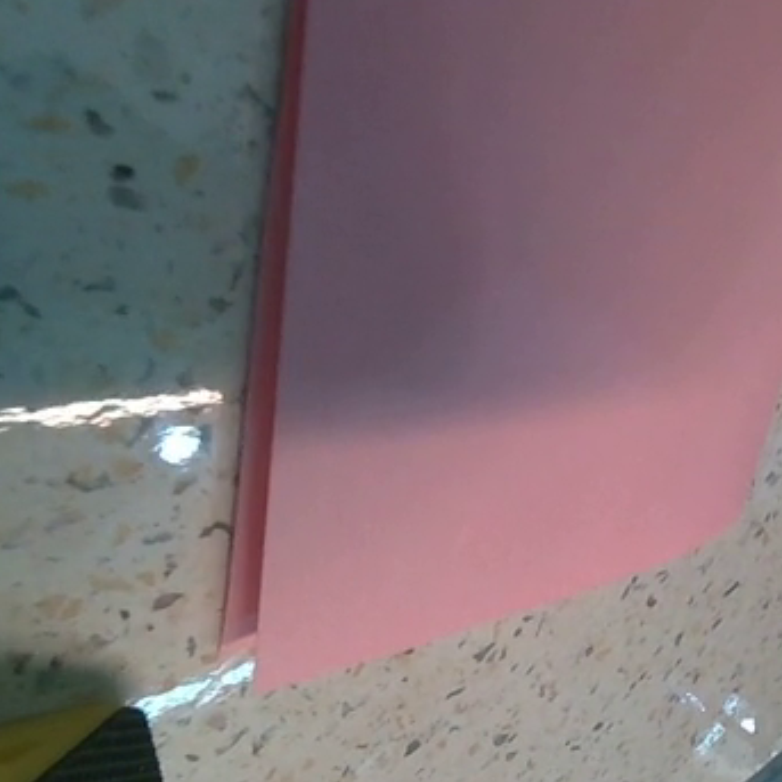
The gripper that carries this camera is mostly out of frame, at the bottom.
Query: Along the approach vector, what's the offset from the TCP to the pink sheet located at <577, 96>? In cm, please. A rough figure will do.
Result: ~4 cm
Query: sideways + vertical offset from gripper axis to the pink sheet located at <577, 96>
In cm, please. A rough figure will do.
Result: right: 1 cm, then up: 6 cm
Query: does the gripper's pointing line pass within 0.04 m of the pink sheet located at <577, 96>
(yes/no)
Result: no
